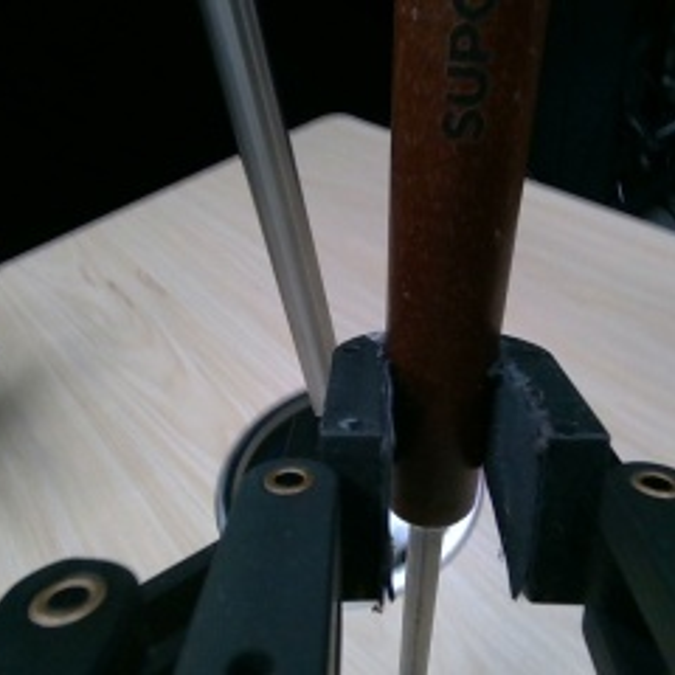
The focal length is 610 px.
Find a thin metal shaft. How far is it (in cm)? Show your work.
Pixel: (260, 156)
Edges: (257, 209), (303, 197)
Size in the image = √((303 - 257)² + (209 - 197)²) = 48 px
Actual size ≈ 1.8 cm
Distance = focal length · actual size / size in the image = 610 · 1.8 / 48 = 22.9 cm
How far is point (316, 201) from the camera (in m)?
0.581
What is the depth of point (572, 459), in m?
0.071
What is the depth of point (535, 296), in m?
0.436
